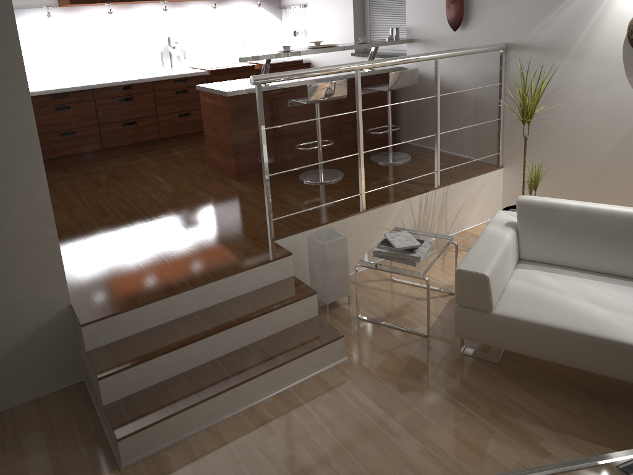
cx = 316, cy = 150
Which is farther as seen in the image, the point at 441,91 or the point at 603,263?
the point at 441,91

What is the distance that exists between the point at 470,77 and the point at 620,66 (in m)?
1.31

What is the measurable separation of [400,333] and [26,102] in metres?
2.35

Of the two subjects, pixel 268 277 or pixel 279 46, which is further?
pixel 279 46

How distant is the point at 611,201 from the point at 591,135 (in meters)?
0.49

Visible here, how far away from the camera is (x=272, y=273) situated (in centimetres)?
321

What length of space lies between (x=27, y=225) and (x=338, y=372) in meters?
1.74

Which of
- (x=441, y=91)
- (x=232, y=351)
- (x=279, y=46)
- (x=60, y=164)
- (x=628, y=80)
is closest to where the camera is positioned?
(x=232, y=351)

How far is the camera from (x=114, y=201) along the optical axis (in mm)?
4370

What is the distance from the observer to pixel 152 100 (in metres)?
5.86

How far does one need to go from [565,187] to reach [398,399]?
239 cm

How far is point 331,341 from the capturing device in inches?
114

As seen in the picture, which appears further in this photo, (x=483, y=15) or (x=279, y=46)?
(x=279, y=46)

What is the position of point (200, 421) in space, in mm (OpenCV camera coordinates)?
(-539, 1257, 2515)

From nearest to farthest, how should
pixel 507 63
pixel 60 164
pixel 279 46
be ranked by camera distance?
pixel 507 63 < pixel 60 164 < pixel 279 46

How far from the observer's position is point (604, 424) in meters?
2.41

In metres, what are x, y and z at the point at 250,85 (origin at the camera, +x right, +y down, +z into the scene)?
(-0.58, -0.57, 4.75)

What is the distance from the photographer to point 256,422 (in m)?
2.55

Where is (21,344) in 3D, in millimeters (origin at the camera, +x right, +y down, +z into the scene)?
(-1484, 974, 2727)

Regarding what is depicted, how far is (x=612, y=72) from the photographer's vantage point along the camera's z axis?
3.75 m

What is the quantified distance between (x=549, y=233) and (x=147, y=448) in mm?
2307

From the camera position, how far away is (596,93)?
152 inches

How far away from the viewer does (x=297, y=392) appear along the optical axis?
108 inches
